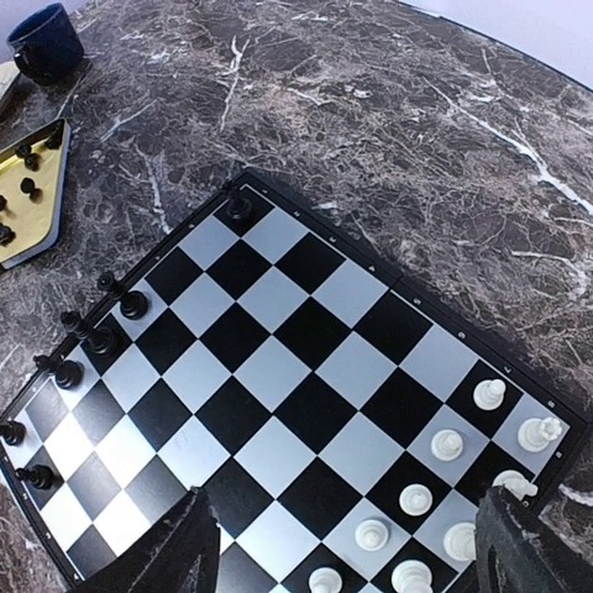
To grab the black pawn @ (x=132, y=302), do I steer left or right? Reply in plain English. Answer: From the hand's current position, the black pawn @ (x=132, y=302) is to the left.
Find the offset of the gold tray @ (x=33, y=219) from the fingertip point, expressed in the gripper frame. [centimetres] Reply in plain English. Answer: The hand-frame displacement from the fingertips to the gold tray @ (x=33, y=219) is 29.0 centimetres left, 1.7 centimetres up and 25.2 centimetres forward.
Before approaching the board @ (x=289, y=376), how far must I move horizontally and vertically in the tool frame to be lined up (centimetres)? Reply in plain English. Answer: To line the gripper up with the board @ (x=289, y=376) in its own frame, it should move 3.1 centimetres left and 4.7 centimetres down.
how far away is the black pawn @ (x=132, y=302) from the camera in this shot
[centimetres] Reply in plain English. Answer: The black pawn @ (x=132, y=302) appears at a camera distance of 24.1 centimetres.
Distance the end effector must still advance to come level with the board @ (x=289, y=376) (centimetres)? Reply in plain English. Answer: Moving straight along its axis, the tool tip reaches the level of the board @ (x=289, y=376) after 12.1 centimetres.
